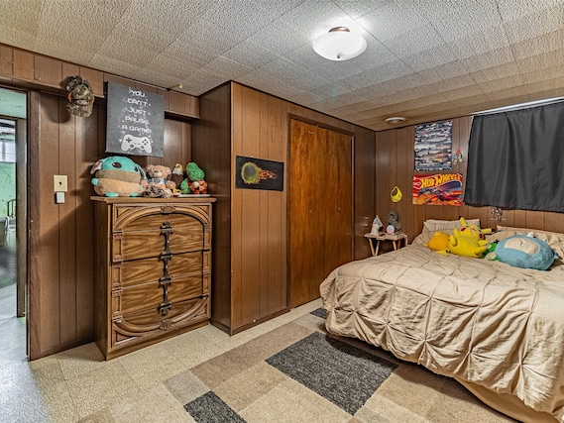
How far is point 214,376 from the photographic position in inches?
79.6

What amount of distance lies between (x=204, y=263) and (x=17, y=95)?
1967mm

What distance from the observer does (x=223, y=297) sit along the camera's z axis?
273 cm

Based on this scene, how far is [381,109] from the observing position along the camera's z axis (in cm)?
327

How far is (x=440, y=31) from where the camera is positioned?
1.72 metres

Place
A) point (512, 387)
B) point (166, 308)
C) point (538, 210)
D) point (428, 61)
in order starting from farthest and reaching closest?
point (538, 210) → point (166, 308) → point (428, 61) → point (512, 387)

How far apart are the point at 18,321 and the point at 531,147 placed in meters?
5.42

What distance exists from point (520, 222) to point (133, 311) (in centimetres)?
390

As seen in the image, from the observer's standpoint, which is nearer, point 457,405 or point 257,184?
point 457,405

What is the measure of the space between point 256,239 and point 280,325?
86 centimetres

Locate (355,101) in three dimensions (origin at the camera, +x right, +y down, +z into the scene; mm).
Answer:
(767, -1144, 3032)

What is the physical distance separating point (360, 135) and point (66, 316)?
12.3 feet

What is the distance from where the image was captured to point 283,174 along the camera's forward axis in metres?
3.06

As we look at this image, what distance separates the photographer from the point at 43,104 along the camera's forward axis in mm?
2273

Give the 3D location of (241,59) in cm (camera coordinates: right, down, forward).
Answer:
(-30, -112, 218)

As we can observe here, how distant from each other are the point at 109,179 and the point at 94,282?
881 mm

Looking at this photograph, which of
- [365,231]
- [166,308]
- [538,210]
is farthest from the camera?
[365,231]

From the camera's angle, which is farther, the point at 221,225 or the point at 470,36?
the point at 221,225

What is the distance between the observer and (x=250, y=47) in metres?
1.99

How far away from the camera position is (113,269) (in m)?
2.23

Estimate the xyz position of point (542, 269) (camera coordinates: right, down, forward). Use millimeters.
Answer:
(2034, 456, 2208)

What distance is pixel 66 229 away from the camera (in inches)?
94.8

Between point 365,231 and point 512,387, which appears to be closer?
point 512,387
